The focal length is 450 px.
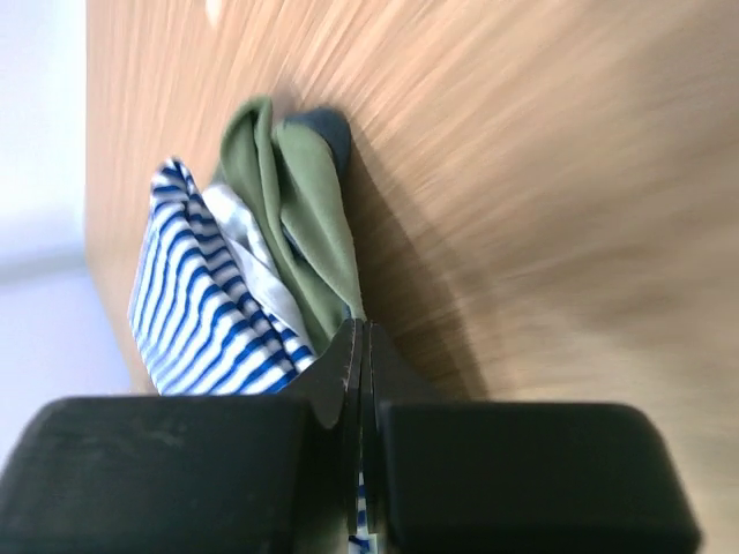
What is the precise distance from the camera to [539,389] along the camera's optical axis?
15.4 cm

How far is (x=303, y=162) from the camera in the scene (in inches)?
6.78

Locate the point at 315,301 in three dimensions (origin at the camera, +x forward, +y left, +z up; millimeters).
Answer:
(172, 21, -10)

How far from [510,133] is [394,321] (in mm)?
98

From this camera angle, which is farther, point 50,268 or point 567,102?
point 50,268

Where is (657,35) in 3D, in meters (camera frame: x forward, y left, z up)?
(0.102, -0.065, 0.055)

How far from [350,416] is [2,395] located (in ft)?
3.256

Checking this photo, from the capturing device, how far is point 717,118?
0.323 ft

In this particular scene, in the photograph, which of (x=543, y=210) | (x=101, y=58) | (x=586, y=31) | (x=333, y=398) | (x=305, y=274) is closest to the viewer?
(x=333, y=398)

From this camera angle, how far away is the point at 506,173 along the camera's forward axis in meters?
0.141

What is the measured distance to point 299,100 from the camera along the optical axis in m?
0.212

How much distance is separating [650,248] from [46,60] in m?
0.598

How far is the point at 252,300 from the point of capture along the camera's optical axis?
18.6cm

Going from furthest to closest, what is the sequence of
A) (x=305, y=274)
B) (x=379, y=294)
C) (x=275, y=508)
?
(x=379, y=294)
(x=305, y=274)
(x=275, y=508)

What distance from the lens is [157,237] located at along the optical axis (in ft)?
0.655

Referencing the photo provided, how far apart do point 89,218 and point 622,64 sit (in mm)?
809

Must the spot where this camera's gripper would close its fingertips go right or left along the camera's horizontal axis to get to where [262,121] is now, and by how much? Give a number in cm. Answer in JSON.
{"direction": "left", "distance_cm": 4.0}

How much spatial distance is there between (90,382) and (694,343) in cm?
100.5

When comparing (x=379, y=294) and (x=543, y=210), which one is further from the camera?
(x=379, y=294)

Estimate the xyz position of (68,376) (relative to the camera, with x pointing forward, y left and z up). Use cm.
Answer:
(85.9, 58.0, -19.2)

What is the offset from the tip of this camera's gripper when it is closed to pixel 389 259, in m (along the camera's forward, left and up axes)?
(0.045, -0.011, 0.025)

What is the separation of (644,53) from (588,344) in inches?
3.12

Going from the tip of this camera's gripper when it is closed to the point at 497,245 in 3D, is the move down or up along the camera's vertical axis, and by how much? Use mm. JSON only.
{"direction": "up", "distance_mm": 28}

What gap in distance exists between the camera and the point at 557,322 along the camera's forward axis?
0.466ft

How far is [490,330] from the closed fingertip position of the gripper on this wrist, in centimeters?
4.8

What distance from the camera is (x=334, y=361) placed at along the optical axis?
0.341 feet

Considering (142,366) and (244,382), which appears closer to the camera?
(244,382)
